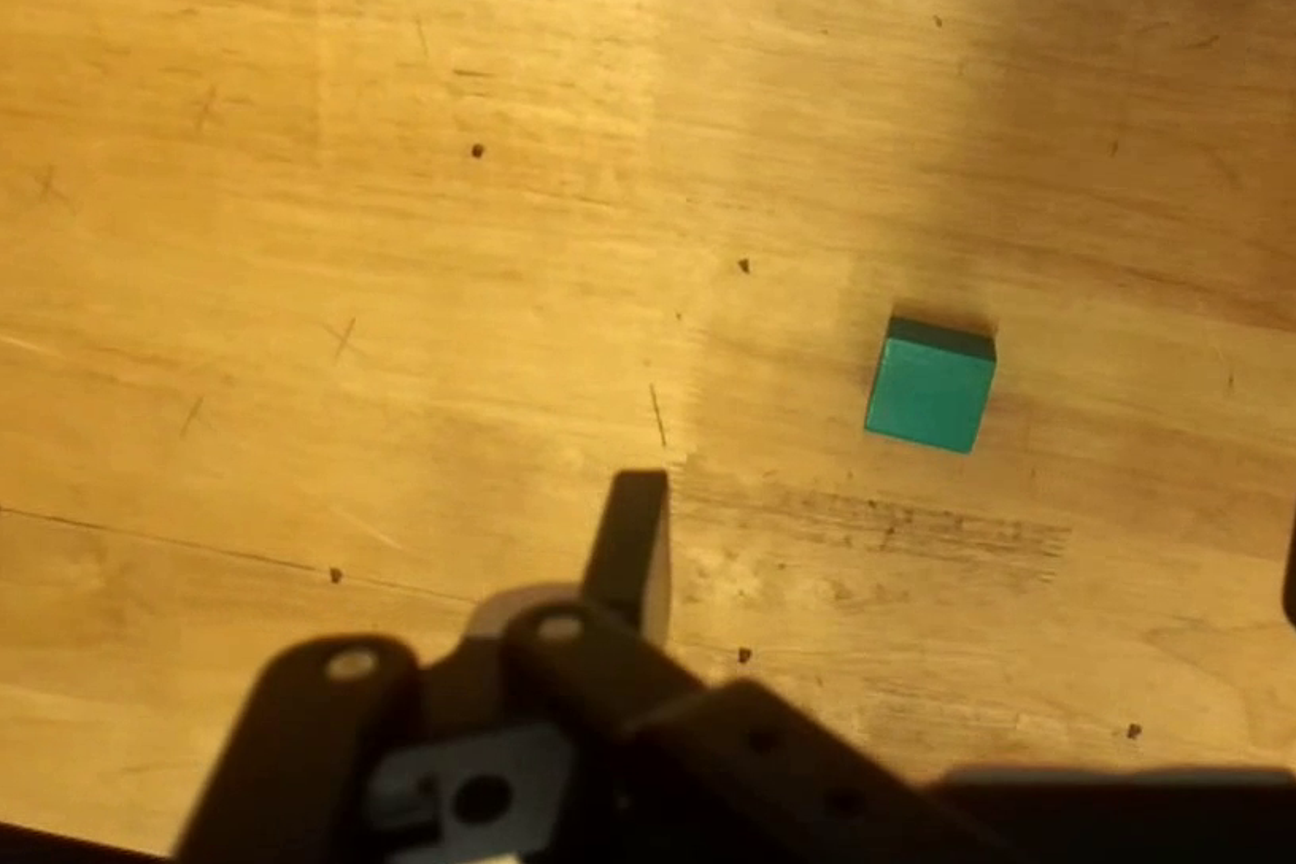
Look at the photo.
* **width of the green block in scene:** 3.4 centimetres.
* **the green block camera range:** 35.4 centimetres.
